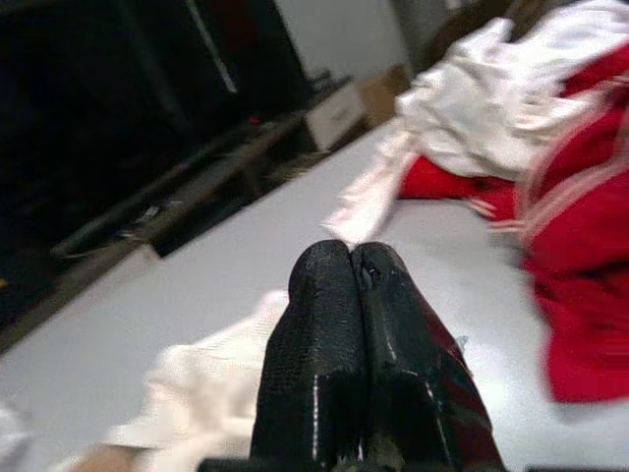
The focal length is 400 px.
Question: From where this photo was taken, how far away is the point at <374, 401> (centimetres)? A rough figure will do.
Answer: 6 cm

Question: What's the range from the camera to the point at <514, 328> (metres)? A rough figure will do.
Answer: 0.24 m

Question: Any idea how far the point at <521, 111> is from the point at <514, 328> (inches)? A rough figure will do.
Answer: 7 in

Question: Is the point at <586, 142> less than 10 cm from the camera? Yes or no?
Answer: no

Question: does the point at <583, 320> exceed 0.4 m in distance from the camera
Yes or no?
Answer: no

